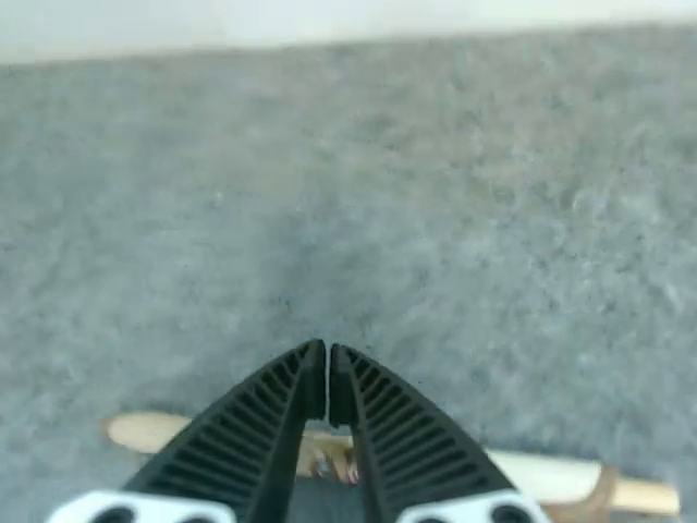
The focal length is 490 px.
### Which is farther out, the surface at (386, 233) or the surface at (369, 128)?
The surface at (369, 128).

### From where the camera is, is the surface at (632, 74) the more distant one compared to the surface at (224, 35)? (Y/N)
N.

